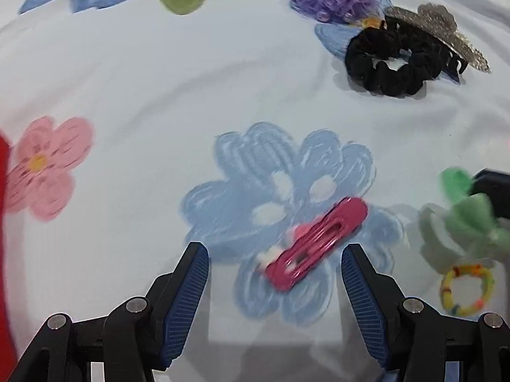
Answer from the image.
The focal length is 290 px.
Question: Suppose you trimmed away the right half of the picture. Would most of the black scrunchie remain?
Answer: no

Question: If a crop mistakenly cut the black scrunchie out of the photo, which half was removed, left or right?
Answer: right

